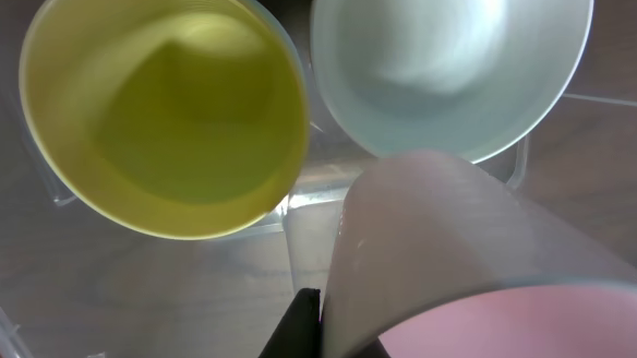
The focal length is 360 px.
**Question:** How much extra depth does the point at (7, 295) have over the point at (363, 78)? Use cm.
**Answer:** 5.5 centimeters

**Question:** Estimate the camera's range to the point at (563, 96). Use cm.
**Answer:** 23.5 centimeters

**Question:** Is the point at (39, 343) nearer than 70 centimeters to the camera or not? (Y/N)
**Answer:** Y

